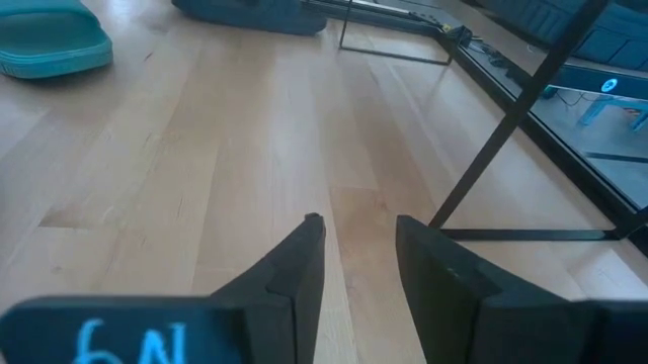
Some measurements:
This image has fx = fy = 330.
**Question:** Before grasping the teal slide at x=51, y=41, what lateral and vertical alignment move is needed? Give it in inches.
**Answer:** Left by 10.5 inches; up by 2.8 inches

**Question:** How far does the TCP still need to travel forward to reach the level of the teal slide at x=51, y=41? Give it in inches.
**Answer:** ~9.1 inches

